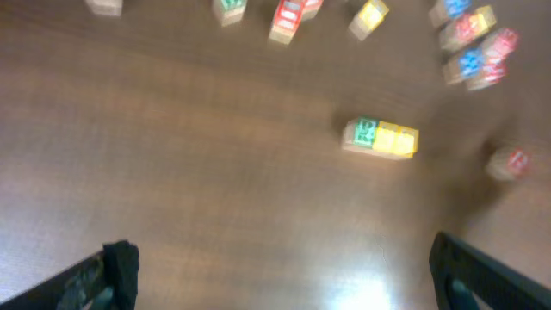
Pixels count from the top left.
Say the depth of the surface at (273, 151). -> 36.2 centimetres
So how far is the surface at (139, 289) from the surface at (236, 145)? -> 19.6 centimetres
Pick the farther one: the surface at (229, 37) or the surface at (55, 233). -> the surface at (229, 37)
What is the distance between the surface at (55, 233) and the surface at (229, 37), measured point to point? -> 30.4 centimetres
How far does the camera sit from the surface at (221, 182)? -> 34.2 centimetres
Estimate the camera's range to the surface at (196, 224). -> 33.0 centimetres
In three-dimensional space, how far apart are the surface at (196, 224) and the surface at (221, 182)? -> 5.7 centimetres
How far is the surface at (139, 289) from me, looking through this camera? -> 30.7 centimetres
